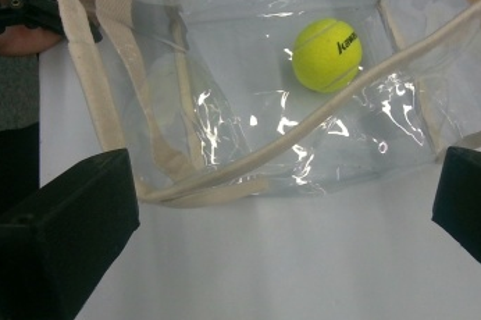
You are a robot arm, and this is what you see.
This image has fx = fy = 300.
[request] Which way, left or right, should the bag at pixel (230, 134) be dragged across the image to reach the tennis ball?
1) right
2) left
[reply] 1
[request] Does the width of the tennis ball fall short of 3 centimetres?
1) Yes
2) No
[reply] 2
[request] The bag at pixel (230, 134) won't move. To reach it, does the tennis ball go up or down in the image?
1) down
2) up
[reply] 1
